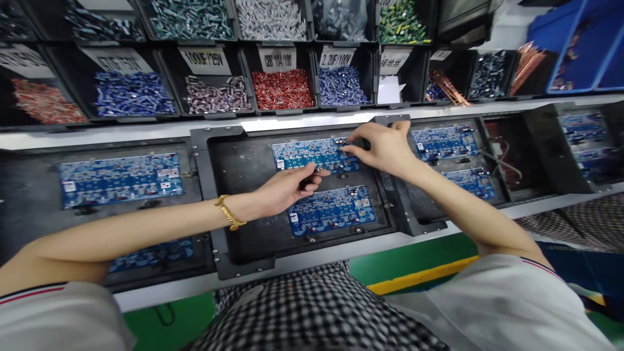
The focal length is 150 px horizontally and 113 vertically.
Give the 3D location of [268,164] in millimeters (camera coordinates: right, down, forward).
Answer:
(-74, -29, 276)

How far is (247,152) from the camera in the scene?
0.891 ft

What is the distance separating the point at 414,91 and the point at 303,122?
0.928 feet

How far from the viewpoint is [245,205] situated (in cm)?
18.0

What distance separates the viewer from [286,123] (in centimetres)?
28.4

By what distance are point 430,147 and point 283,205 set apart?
363mm

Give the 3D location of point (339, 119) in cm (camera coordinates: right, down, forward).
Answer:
(5.9, -15.0, 30.5)

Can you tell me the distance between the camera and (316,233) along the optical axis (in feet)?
0.912

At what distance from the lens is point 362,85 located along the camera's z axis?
12.45 inches

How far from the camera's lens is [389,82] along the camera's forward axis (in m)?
0.487

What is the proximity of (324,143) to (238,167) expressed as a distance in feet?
0.557

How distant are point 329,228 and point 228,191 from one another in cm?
20.0

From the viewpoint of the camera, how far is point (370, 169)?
30.6cm

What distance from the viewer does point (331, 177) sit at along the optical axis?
0.963 feet

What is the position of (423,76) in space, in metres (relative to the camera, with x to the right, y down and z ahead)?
(0.231, -0.271, 0.311)

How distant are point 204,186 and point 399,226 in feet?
1.118

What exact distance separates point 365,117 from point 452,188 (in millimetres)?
233

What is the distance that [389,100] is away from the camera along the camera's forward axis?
1.637 feet
